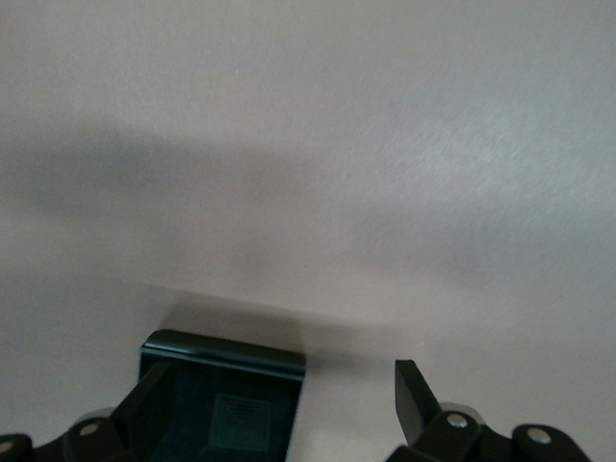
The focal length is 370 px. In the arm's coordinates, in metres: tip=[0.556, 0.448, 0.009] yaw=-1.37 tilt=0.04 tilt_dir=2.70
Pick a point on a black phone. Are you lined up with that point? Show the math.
Black phone: pixel (226, 400)
Going straight down, the gripper lands at: (285, 368)
Gap right in the picture ≈ -0.026 m
Gap up in the picture ≈ -0.012 m
Picture right, in the arm's axes = (cos(yaw), sin(yaw)) = (cos(-1.37), sin(-1.37)) = (0.199, -0.980)
Picture up, in the arm's axes = (-sin(yaw), cos(yaw)) = (0.980, 0.199)
Move = gap right · picture right + gap up · picture up = -0.026 · (0.199, -0.980) + (-0.012) · (0.980, 0.199) = (-0.017, 0.023) m
Target = tip + move = (0.556, 0.448) + (-0.017, 0.023) = (0.539, 0.471) m
Distance to move = √((-0.017)² + 0.023²) = 0.029 m
Lined up (within 0.02 m)? 0.029 ≥ 0.02, so no
